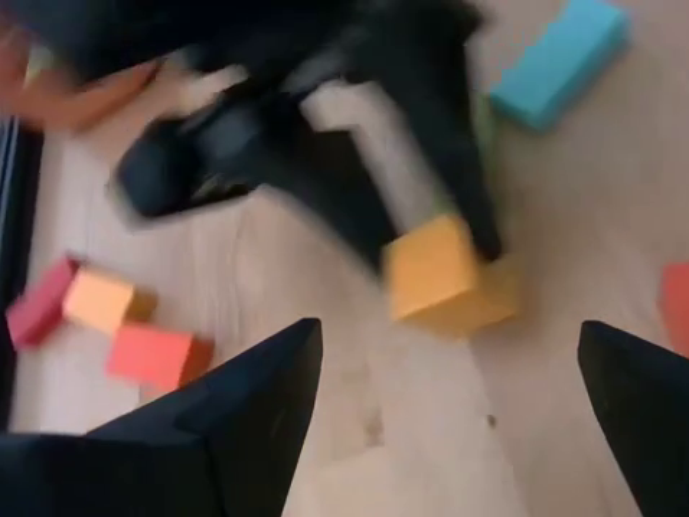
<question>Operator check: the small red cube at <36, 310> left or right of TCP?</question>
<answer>left</answer>
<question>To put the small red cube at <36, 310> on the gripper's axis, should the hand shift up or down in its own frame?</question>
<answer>down</answer>
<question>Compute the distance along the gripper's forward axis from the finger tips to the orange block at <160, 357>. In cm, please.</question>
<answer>11.2 centimetres</answer>
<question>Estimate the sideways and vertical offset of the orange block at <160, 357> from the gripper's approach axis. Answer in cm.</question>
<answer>left by 14.1 centimetres / down by 7.3 centimetres</answer>
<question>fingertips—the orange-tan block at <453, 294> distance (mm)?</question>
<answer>35 millimetres</answer>
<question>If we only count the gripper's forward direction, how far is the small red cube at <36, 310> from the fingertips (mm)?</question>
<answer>172 millimetres</answer>
